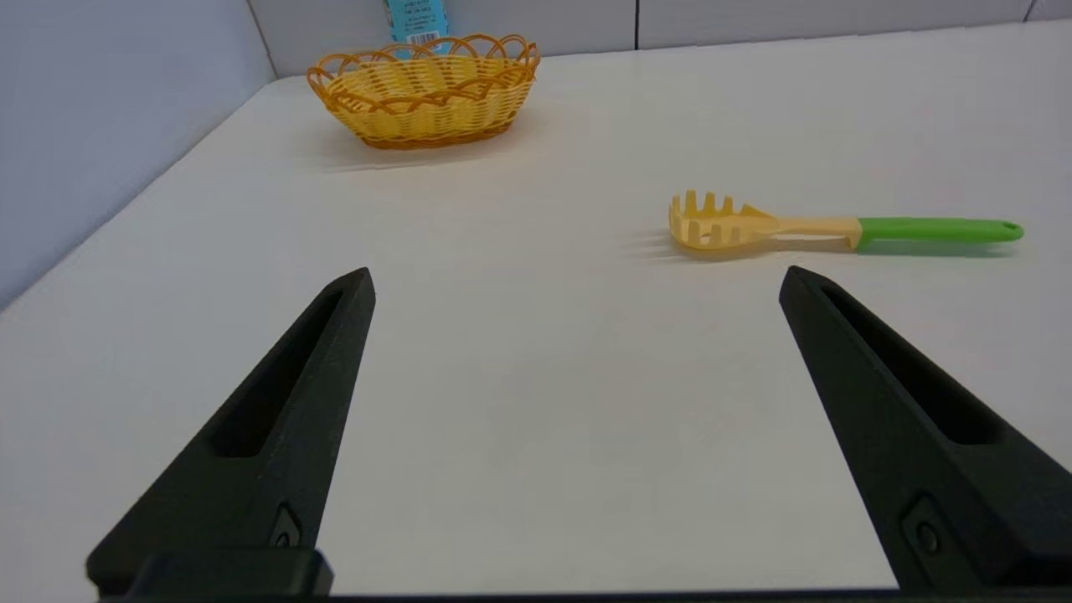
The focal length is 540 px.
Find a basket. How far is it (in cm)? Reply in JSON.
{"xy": [433, 99], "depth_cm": 38.8}
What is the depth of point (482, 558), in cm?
17.7
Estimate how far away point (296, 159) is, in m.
0.43
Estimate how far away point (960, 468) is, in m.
0.07
